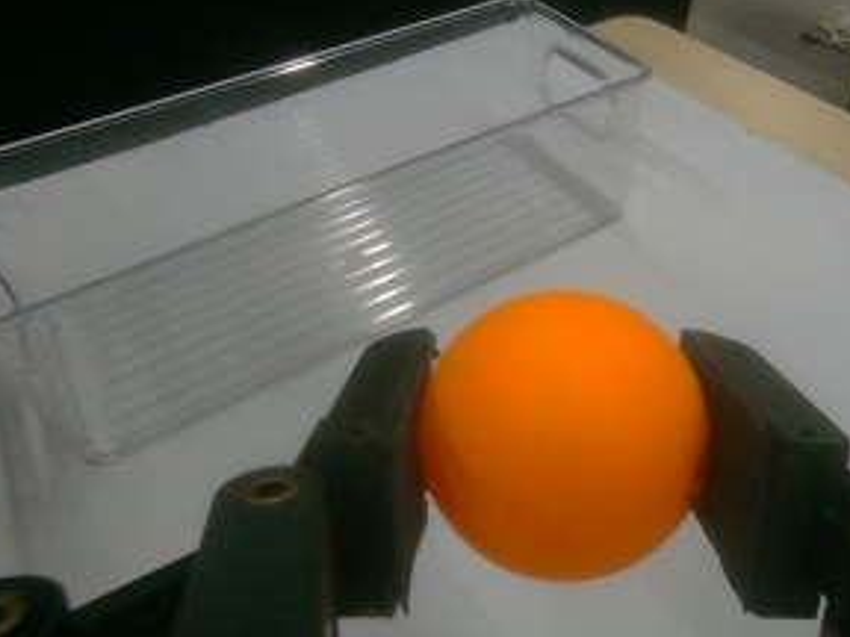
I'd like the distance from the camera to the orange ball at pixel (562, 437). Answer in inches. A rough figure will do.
Estimated at 3in.
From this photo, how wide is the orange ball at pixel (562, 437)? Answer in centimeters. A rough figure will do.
About 4cm.
